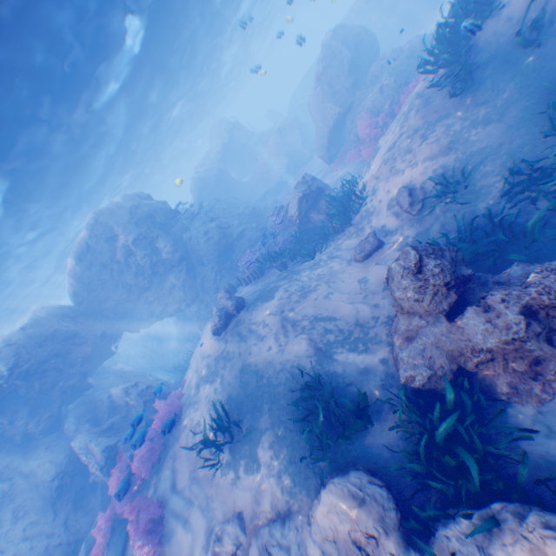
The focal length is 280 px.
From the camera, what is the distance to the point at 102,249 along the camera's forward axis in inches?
598

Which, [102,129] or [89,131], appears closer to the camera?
[89,131]

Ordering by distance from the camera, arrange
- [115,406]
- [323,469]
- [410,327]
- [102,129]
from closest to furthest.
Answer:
[410,327], [323,469], [115,406], [102,129]

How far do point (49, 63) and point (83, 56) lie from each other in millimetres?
1762

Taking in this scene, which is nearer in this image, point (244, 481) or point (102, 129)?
point (244, 481)

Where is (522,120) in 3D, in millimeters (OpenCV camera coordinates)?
(6367, -4105, 7238)

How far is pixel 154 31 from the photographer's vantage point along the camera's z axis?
14391mm

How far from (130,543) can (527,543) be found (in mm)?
9972

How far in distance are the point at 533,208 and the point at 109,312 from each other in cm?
1894

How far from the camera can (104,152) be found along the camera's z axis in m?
18.7

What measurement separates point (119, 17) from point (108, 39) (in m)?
0.96

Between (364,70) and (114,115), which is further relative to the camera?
(364,70)

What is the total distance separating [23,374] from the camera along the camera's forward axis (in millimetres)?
10992

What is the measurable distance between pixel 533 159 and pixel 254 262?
10.8 meters

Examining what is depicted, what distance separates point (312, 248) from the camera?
45.1 ft

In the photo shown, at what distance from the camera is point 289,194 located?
24062 millimetres

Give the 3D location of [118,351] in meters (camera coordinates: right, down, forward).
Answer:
(-13.65, 6.29, 23.81)

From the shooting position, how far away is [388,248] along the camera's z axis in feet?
31.0

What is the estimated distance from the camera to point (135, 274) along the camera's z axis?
1569 cm

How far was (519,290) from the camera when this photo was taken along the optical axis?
4.34m

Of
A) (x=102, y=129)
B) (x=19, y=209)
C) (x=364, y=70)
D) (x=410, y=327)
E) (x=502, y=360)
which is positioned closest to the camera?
(x=502, y=360)

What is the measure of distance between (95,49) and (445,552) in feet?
59.8

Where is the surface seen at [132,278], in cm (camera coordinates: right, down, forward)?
(-816, 2, 1559)
